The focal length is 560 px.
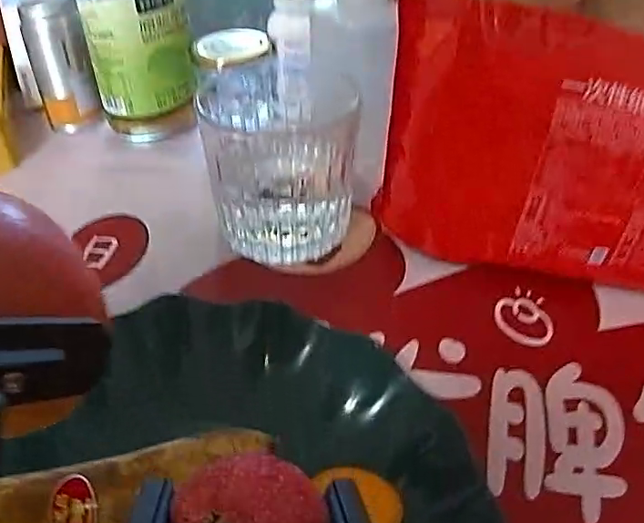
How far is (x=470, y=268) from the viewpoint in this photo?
0.996 ft

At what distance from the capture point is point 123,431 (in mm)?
215

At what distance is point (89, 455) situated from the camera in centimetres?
20.7

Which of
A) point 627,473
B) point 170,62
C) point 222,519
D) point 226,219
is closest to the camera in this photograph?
point 222,519

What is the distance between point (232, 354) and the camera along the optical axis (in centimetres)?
23.4

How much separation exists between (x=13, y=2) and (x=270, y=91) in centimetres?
24.1

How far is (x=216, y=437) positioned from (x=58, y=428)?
90 mm

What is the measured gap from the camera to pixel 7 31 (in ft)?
1.277

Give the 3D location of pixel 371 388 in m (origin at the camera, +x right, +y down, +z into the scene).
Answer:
(0.020, 0.050, 0.219)

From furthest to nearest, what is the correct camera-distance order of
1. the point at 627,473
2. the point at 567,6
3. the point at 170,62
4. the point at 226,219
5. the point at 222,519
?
the point at 170,62, the point at 226,219, the point at 627,473, the point at 567,6, the point at 222,519

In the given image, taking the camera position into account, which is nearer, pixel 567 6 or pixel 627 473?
pixel 567 6

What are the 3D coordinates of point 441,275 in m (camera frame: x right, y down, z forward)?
(0.065, 0.007, 0.298)

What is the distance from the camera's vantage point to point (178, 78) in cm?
36.0

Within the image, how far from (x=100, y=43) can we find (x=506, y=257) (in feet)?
0.922

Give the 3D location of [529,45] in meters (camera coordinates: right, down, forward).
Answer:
(0.084, -0.089, 0.202)

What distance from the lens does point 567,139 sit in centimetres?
22.8

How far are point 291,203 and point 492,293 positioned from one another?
0.381 ft

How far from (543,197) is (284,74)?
19.1cm

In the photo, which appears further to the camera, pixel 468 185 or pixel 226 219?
pixel 226 219

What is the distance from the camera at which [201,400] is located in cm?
22.5

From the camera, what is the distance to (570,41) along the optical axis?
0.646ft

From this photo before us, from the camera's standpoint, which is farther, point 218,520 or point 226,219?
point 226,219

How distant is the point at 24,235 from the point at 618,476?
0.825 ft
